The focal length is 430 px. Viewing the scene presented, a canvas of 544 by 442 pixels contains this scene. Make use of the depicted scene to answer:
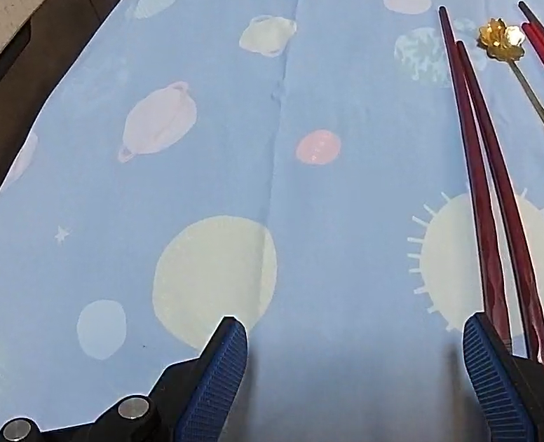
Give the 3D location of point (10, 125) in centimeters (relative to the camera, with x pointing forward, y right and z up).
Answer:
(31.3, -22.7, 7.6)

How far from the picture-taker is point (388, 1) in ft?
0.775

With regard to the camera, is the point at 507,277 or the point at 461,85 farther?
the point at 461,85

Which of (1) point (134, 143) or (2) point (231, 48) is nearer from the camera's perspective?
(1) point (134, 143)

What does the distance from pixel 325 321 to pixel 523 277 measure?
0.074 metres

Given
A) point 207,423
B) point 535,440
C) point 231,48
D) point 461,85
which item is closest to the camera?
point 535,440

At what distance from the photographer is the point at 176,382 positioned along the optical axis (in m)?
0.093

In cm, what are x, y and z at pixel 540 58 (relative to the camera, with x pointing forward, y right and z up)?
(19.2, 14.5, 9.1)

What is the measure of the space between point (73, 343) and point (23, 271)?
5.3 centimetres

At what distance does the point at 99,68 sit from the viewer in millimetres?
257

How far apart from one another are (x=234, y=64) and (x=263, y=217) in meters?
0.100

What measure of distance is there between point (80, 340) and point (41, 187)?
0.096 m

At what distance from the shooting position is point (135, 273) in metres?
0.172

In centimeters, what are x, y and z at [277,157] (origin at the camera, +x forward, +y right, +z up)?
(18.7, 0.2, 2.7)

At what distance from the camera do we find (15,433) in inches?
2.79

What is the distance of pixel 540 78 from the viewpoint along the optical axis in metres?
0.185

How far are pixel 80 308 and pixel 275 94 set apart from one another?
135mm

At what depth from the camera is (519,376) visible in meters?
0.081

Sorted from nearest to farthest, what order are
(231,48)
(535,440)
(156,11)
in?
(535,440)
(231,48)
(156,11)

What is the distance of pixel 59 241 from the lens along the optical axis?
0.190m

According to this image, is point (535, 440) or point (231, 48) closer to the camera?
point (535, 440)

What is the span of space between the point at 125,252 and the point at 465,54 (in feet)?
0.634

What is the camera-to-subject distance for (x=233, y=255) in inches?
6.59
